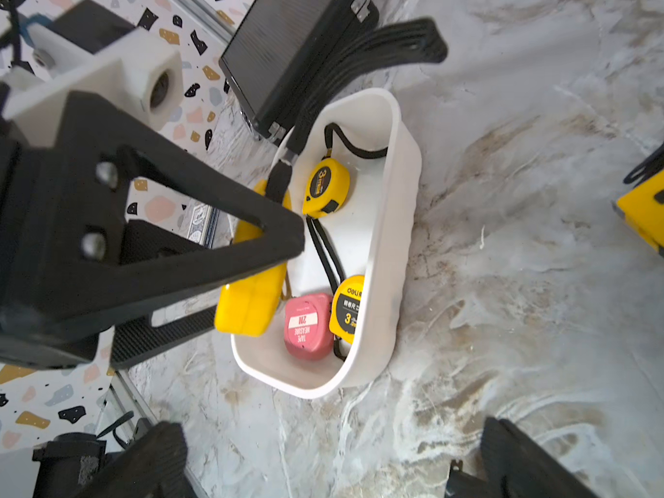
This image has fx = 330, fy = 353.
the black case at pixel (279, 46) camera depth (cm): 44.6
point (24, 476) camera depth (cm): 33.8
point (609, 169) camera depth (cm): 20.3
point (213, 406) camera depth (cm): 41.4
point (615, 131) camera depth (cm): 20.8
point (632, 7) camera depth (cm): 22.2
